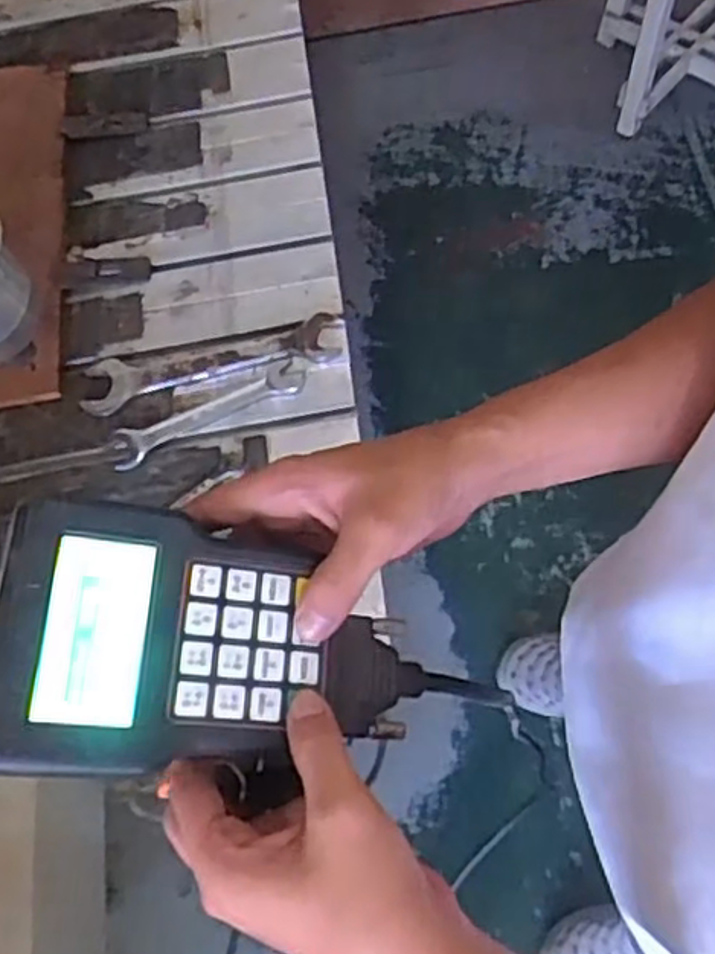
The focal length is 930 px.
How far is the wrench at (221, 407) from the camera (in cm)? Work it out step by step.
Edge pixels: (116, 448), (308, 361)
True size parallel to the image plane ≈ 20.0 cm
Size in pixels = sqrt((308 - 116)^2 + (448 - 361)^2) = 211 px
Depth = focal length * true size / size in pixels = 930 * 20.0 / 211 = 88.2 cm
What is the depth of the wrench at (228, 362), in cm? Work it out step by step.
Edge pixels: (79, 404), (345, 333)
True size parallel to the image plane ≈ 26.6 cm
Size in pixels = sqrt((345 - 79)^2 + (404 - 333)^2) = 275 px
Depth = focal length * true size / size in pixels = 930 * 26.6 / 275 = 90.0 cm
